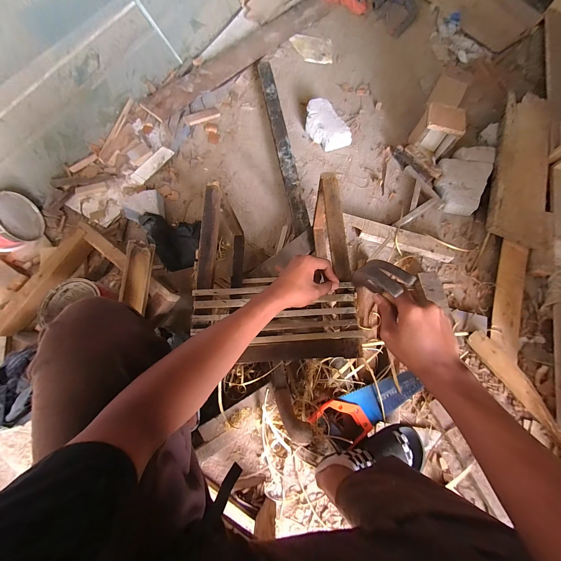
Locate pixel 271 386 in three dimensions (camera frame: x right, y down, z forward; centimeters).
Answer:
(-2.4, 27.9, 66.4)

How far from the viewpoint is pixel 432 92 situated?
1.129 m

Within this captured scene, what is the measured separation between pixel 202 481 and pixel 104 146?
43.97 inches

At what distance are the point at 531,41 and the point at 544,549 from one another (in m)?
1.919

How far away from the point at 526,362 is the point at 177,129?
1.460m

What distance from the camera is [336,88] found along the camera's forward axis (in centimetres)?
110.4

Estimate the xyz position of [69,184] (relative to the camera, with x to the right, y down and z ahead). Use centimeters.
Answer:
(-75.6, -34.5, 90.6)

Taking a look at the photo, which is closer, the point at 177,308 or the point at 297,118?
the point at 177,308

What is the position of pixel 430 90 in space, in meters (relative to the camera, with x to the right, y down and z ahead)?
(0.668, -0.846, 1.129)

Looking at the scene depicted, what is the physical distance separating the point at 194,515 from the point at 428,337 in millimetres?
418

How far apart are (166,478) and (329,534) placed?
9.56 inches

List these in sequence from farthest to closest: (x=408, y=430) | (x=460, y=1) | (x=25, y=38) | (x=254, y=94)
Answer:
(x=460, y=1)
(x=254, y=94)
(x=25, y=38)
(x=408, y=430)

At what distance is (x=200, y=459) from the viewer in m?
0.634

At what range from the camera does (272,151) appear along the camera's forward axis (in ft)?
3.262

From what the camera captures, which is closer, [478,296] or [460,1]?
[478,296]

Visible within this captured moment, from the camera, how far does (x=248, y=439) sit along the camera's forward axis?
2.300 ft

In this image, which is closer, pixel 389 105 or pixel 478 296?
pixel 478 296

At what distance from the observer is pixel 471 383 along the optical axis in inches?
11.74

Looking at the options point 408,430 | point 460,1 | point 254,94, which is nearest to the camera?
point 408,430

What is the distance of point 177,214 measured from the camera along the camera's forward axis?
0.913 meters

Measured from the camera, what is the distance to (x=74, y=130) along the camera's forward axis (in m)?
0.905

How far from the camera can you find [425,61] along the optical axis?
3.834 feet

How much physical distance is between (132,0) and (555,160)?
1.688m
